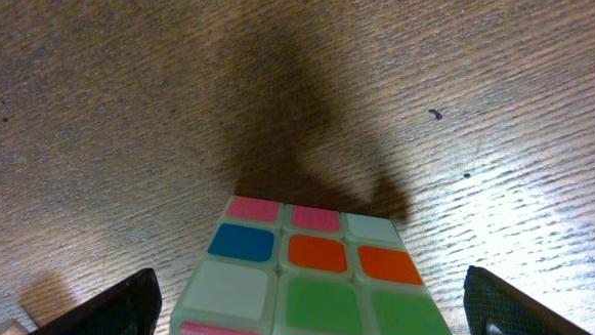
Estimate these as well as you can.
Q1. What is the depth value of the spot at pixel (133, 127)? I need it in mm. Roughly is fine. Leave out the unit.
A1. 107

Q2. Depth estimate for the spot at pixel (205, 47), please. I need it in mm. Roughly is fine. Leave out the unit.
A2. 99

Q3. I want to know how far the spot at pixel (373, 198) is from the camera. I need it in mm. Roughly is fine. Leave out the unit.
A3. 112

